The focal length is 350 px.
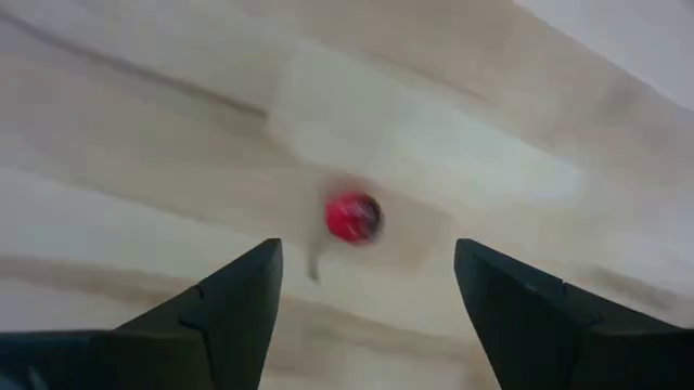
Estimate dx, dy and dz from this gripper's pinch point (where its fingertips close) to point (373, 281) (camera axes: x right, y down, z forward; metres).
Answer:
(0.004, 0.027, 0.078)

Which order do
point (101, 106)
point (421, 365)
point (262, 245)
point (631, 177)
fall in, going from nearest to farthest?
point (262, 245), point (101, 106), point (631, 177), point (421, 365)

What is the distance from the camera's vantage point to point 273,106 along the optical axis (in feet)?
0.474

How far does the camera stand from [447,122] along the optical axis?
154 mm

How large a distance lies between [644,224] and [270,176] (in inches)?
8.21

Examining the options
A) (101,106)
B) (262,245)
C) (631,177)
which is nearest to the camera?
(262,245)

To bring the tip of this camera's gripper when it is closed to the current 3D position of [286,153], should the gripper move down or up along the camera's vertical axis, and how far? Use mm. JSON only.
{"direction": "up", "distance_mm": 37}

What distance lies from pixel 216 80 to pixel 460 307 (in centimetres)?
17.5

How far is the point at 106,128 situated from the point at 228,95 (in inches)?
1.96

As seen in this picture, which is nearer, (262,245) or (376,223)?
(262,245)

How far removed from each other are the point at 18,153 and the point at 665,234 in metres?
0.325

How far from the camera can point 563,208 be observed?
7.28 inches

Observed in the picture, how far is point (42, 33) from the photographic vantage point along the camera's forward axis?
0.123 m

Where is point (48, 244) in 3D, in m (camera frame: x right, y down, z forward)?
(-0.132, 0.021, 0.154)

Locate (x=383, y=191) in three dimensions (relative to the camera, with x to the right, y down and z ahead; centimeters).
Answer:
(1.7, -0.2, 16.5)

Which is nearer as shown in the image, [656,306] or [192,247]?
[192,247]

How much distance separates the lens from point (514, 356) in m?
0.079

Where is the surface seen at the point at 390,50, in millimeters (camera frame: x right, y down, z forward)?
(18, -58, 140)

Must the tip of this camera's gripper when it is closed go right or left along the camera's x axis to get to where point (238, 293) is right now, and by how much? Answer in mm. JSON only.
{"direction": "left", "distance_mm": 32}

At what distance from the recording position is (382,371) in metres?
0.222

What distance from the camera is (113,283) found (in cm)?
16.8

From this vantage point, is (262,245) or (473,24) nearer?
(262,245)

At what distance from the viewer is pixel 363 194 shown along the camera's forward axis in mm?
164

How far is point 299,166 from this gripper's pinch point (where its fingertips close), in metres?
0.065

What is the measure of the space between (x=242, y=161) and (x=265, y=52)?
0.046 m

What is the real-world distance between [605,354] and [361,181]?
0.117 meters

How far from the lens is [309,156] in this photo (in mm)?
154
